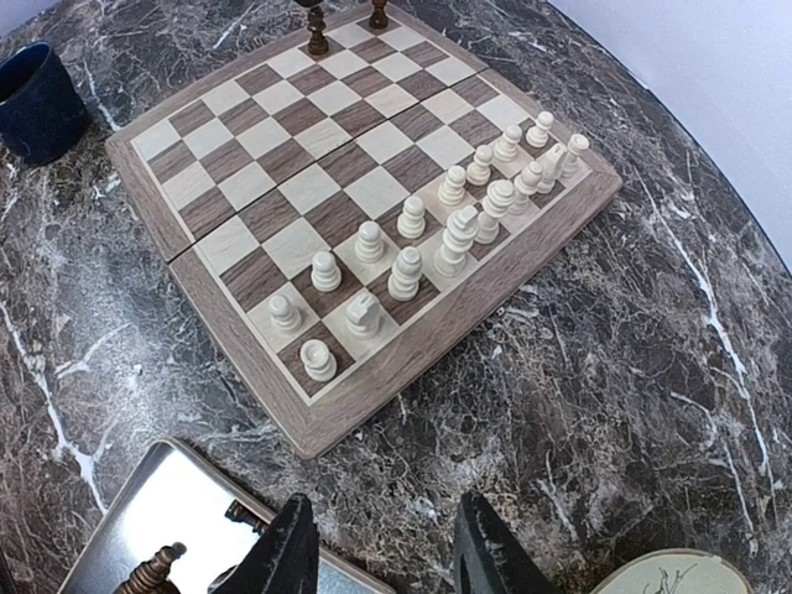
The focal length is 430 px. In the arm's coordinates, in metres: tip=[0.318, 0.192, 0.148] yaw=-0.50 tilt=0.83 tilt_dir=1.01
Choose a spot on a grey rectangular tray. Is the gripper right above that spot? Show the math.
Grey rectangular tray: pixel (175, 500)
Spot straight below the gripper: (370, 483)
Offset right in the picture ~ -0.114 m
Offset up in the picture ~ -0.018 m
Picture right, in the arm's axes = (cos(yaw), sin(yaw)) = (cos(-0.50), sin(-0.50)) = (0.878, -0.479)
Picture up, in the arm's axes = (-sin(yaw), cos(yaw)) = (0.479, 0.878)
Move = offset right * picture right + offset up * picture up = -0.114 * (0.878, -0.479) + (-0.018) * (0.479, 0.878) = (-0.109, 0.039) m
Goal = tip + move = (0.318, 0.192) + (-0.109, 0.039) = (0.209, 0.231) m
Length of the move = sqrt((-0.109)**2 + 0.039**2) = 0.116 m
Lined up (within 0.02 m)? 0.116 >= 0.02, so no
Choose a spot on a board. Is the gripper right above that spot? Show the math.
Board: pixel (260, 167)
Spot straight below the gripper: (370, 483)
Offset right in the picture ~ -0.076 m
Offset up in the picture ~ 0.191 m
Picture right, in the arm's axes = (cos(yaw), sin(yaw)) = (cos(-0.50), sin(-0.50)) = (0.878, -0.479)
Picture up, in the arm's axes = (-sin(yaw), cos(yaw)) = (0.479, 0.878)
Move = offset right * picture right + offset up * picture up = -0.076 * (0.878, -0.479) + 0.191 * (0.479, 0.878) = (0.025, 0.204) m
Goal = tip + move = (0.318, 0.192) + (0.025, 0.204) = (0.343, 0.396) m
Length of the move = sqrt(0.025**2 + 0.204**2) = 0.206 m
Lined up (within 0.02 m)? 0.206 >= 0.02, so no
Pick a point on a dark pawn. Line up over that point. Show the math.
Dark pawn: pixel (378, 21)
Spot straight below the gripper: (370, 483)
Offset right in the picture ~ -0.001 m
Offset up in the picture ~ 0.356 m
Picture right, in the arm's axes = (cos(yaw), sin(yaw)) = (cos(-0.50), sin(-0.50)) = (0.878, -0.479)
Picture up, in the arm's axes = (-sin(yaw), cos(yaw)) = (0.479, 0.878)
Move = offset right * picture right + offset up * picture up = -0.001 * (0.878, -0.479) + 0.356 * (0.479, 0.878) = (0.170, 0.313) m
Goal = tip + move = (0.318, 0.192) + (0.170, 0.313) = (0.488, 0.505) m
Length of the move = sqrt(0.170**2 + 0.313**2) = 0.356 m
Lined up already (within 0.02 m)? 0.356 >= 0.02, so no
